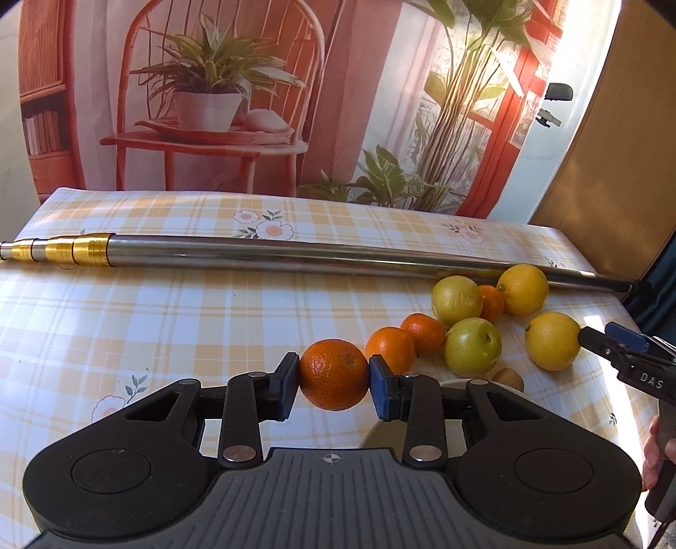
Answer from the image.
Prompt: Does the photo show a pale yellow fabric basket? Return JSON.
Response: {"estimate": false}

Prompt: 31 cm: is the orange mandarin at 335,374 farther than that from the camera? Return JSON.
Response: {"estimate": false}

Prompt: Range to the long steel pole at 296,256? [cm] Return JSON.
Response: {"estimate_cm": 26.4}

